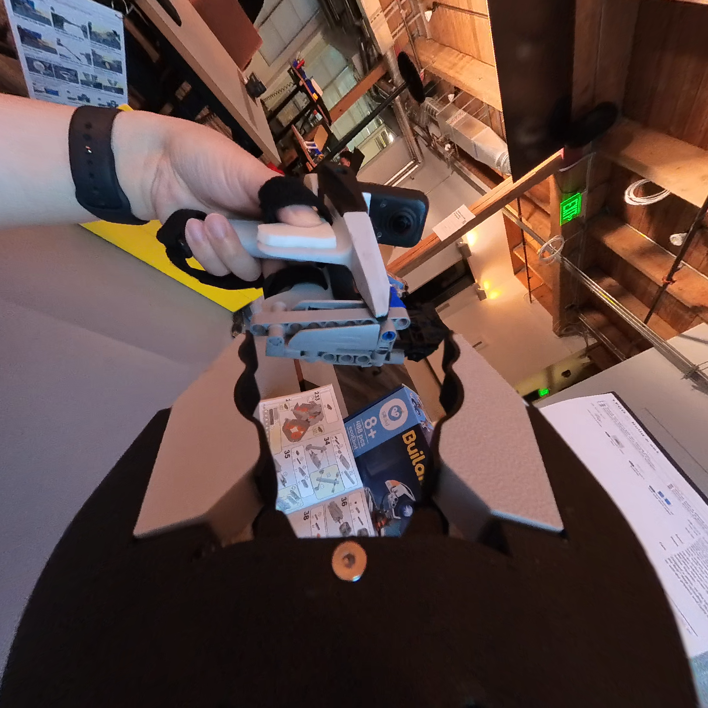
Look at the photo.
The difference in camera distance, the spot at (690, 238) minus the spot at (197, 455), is 247 cm.
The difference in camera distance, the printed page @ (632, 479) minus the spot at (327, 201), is 24 cm.
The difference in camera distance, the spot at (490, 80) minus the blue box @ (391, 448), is 370 cm.
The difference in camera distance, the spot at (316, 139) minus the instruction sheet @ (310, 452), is 370 cm.
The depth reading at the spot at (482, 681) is 4 cm.
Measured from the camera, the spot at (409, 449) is 38 cm away.
